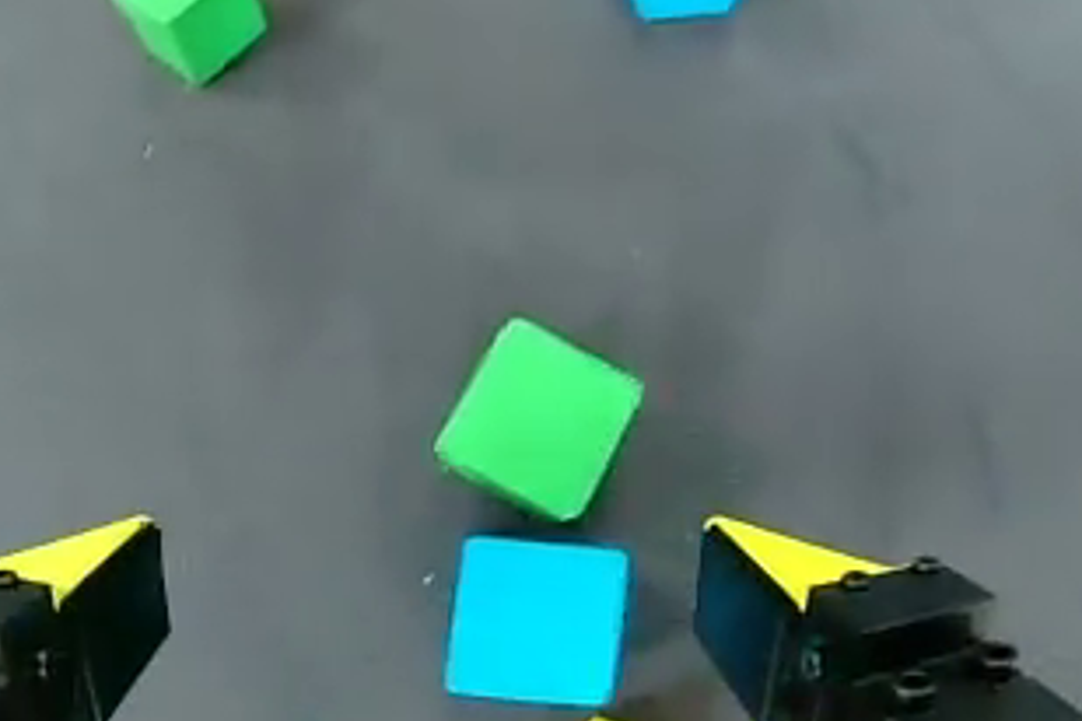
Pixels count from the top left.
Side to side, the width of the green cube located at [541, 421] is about 3cm.
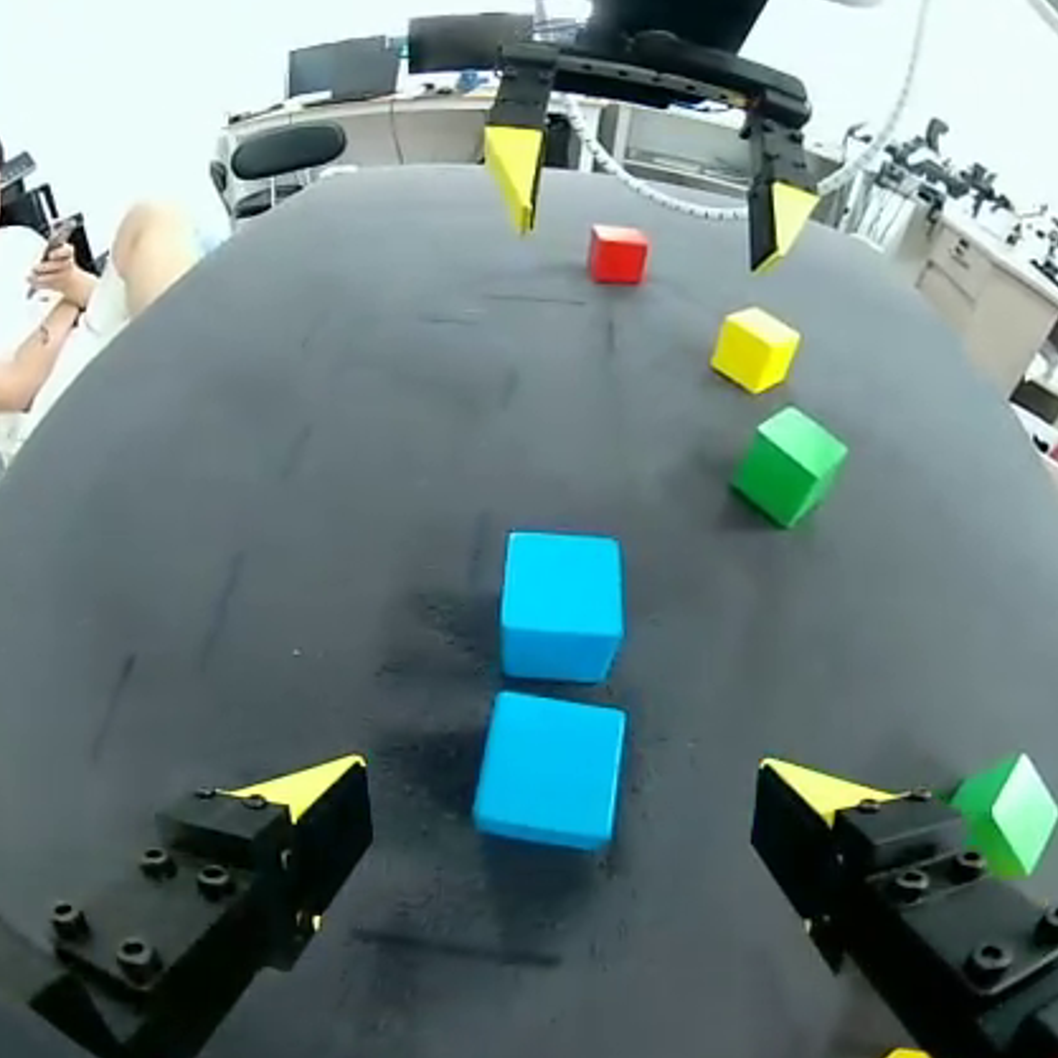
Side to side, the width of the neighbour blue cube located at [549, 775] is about 3cm.
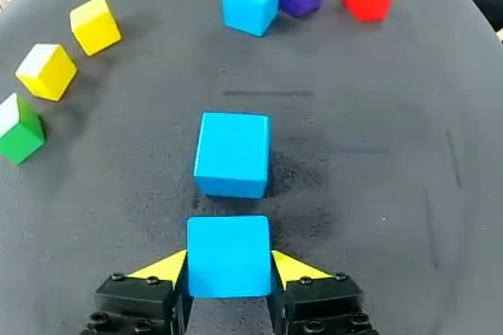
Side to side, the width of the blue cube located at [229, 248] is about 3cm.
